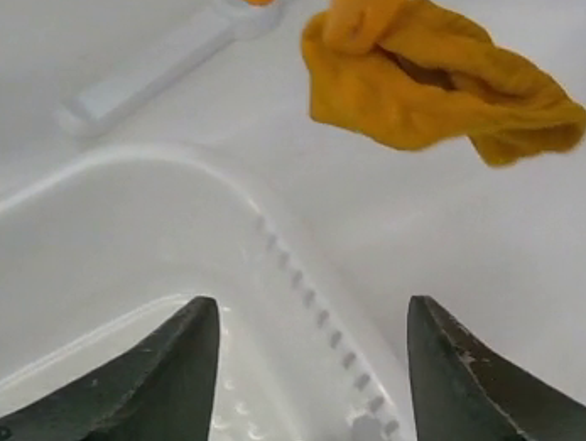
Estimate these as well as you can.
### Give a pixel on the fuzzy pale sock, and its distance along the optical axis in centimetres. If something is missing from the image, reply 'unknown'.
unknown

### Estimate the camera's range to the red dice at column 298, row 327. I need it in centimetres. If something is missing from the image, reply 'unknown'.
unknown

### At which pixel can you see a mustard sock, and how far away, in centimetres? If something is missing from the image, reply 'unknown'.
column 439, row 83, 19.7 cm

